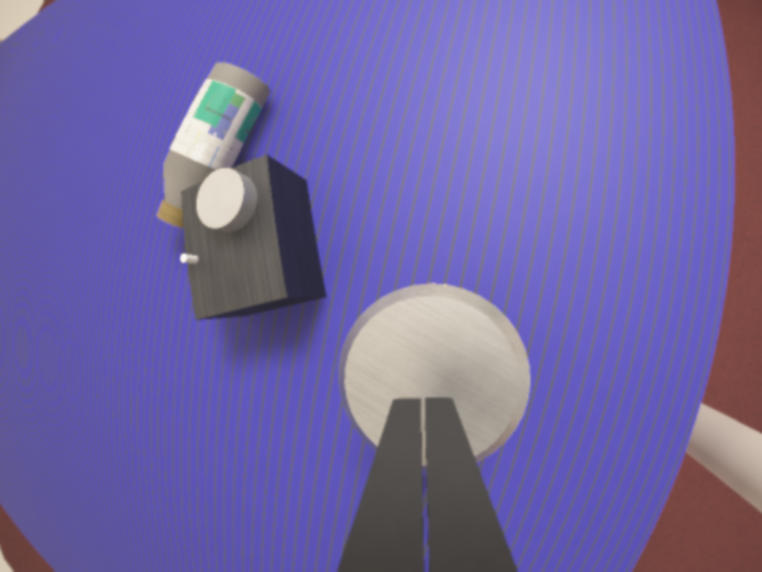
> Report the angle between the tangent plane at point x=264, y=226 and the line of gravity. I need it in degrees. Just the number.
90
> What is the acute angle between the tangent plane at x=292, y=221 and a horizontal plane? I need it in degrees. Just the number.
90
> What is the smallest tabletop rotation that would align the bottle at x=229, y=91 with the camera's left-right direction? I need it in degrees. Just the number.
64
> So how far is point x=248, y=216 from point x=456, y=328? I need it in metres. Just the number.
0.145
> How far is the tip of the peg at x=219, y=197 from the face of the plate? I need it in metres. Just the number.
0.014
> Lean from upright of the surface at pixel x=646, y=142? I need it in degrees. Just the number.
90
